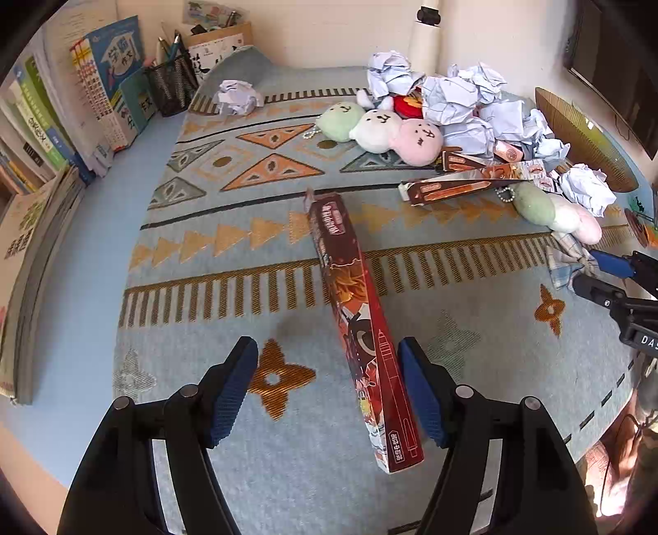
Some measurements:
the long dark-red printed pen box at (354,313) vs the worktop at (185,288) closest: long dark-red printed pen box
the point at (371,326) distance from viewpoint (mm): 110
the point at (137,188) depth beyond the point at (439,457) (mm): 104
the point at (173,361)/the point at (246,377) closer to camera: point at (246,377)
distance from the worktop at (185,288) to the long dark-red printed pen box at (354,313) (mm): 112
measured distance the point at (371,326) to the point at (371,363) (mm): 17
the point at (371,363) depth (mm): 102
